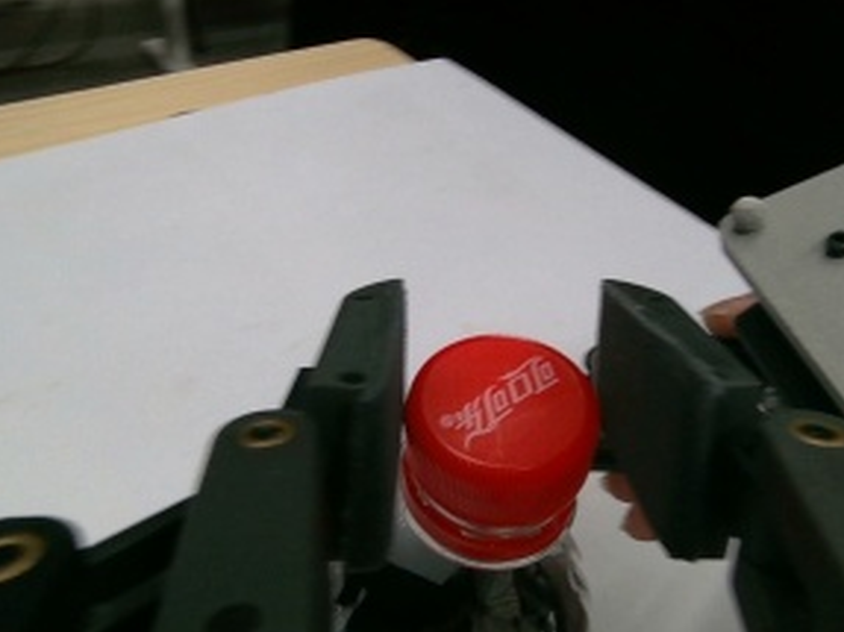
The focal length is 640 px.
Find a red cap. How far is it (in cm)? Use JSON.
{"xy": [504, 398], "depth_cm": 11.0}
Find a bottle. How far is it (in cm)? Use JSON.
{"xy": [469, 615], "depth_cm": 13.1}
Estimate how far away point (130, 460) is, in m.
0.28
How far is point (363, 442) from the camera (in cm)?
8.0
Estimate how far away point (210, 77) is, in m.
0.53
